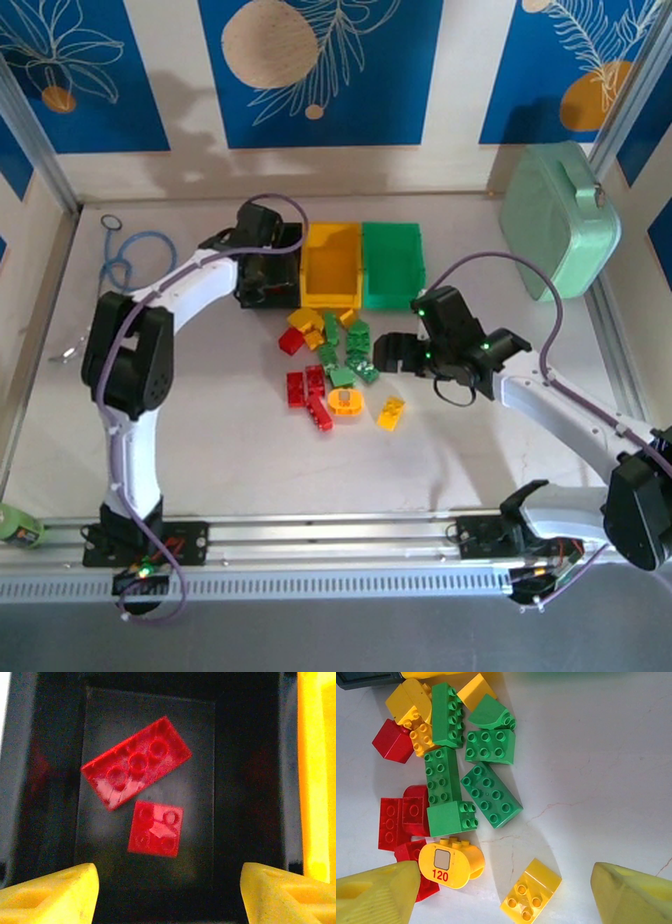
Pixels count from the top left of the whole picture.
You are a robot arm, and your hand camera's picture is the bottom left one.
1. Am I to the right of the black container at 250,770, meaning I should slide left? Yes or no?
No.
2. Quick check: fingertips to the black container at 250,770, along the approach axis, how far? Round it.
4 cm.
